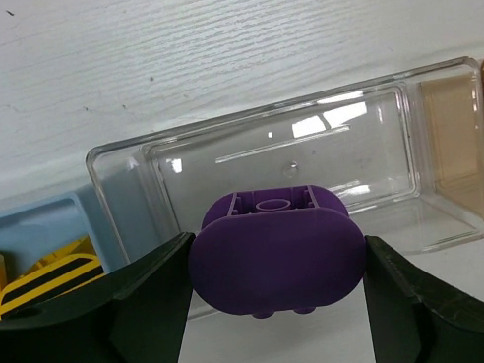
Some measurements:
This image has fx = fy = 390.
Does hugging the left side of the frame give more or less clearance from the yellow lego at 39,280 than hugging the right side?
less
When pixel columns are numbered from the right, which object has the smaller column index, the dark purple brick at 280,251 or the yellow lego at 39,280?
the dark purple brick
